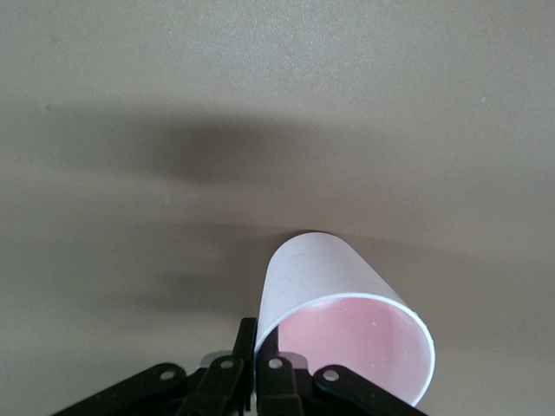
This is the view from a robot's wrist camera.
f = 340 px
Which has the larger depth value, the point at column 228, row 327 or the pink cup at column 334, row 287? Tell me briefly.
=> Looks like the point at column 228, row 327.
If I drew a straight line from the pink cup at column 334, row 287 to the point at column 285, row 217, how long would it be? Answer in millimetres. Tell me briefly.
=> Roughly 72 mm in a straight line.
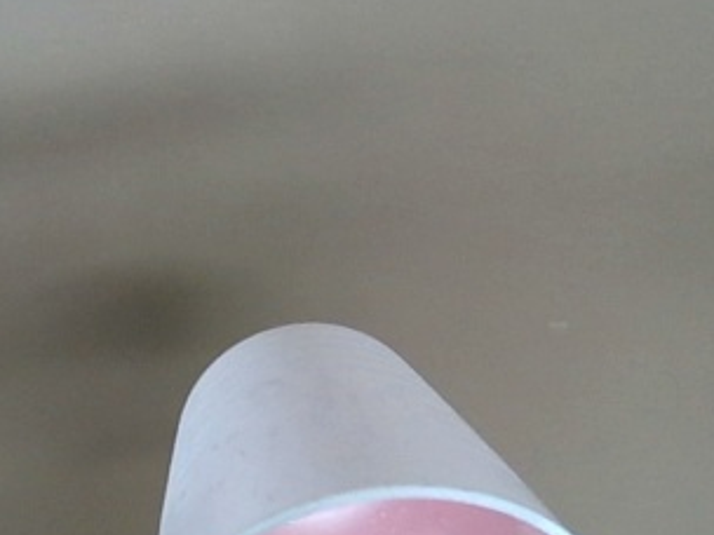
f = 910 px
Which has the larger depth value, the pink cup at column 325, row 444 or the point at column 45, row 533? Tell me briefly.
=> Looks like the point at column 45, row 533.
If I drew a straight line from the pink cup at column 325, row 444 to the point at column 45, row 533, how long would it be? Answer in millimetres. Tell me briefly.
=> Roughly 297 mm in a straight line.
